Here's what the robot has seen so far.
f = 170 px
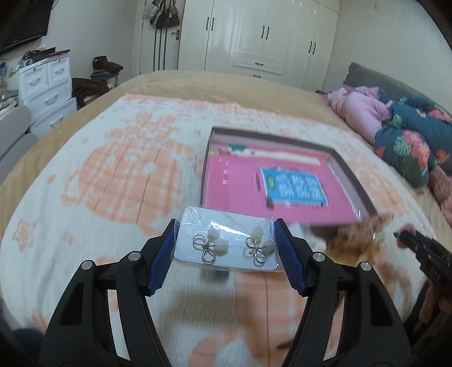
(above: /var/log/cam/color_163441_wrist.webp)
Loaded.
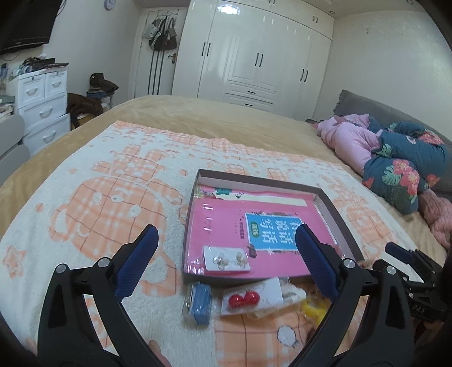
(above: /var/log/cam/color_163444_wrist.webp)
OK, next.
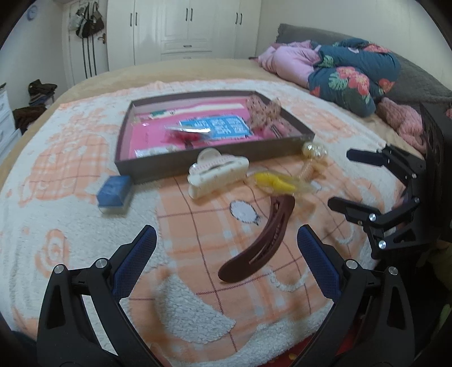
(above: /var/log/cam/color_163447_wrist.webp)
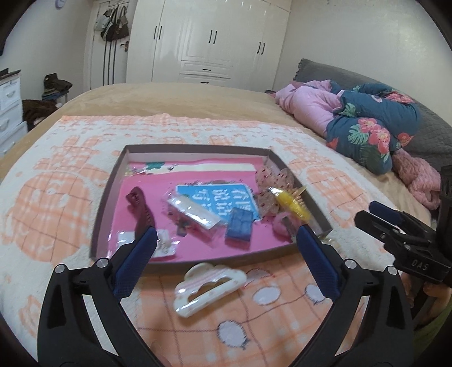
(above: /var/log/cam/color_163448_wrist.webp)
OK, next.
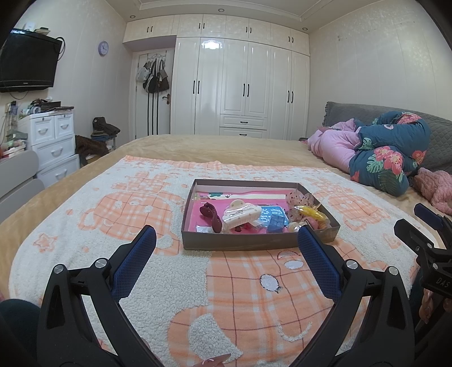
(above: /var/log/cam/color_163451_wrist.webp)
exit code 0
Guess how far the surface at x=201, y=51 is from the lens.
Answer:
The camera is 223.7 cm from the surface at x=201, y=51.
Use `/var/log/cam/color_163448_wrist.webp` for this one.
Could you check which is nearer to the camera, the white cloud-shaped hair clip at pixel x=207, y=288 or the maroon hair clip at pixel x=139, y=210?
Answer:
The nearer one is the white cloud-shaped hair clip.
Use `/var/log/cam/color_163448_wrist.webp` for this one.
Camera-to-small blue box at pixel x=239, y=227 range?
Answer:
Depth: 20.5 cm.
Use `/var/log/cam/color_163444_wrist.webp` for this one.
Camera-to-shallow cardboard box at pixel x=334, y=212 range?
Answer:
Roughly 33.2 cm from the viewpoint.
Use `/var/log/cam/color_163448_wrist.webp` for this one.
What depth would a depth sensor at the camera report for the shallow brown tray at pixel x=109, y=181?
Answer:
I'd estimate 20.4 cm.
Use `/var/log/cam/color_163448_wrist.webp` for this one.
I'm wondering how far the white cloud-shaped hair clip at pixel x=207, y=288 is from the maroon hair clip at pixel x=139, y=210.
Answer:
Estimated: 11.9 cm.
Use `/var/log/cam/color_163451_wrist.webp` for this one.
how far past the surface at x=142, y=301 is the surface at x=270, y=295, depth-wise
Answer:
It's 2.9 cm deeper.
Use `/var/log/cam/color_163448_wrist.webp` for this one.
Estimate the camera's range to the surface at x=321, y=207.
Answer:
Its depth is about 29.6 cm.
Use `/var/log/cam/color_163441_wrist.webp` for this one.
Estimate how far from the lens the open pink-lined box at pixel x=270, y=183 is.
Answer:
Roughly 29.0 cm from the viewpoint.
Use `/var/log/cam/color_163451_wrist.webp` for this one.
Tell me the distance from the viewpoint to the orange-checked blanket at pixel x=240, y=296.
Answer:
It's about 18.6 cm away.
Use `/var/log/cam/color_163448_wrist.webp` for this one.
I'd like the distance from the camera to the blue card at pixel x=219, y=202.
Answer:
It's about 26.4 cm away.
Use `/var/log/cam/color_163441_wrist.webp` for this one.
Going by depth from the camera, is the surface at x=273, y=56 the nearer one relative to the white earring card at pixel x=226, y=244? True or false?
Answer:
false
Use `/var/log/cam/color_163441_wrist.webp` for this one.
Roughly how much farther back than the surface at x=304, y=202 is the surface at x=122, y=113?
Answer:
16.2 cm.
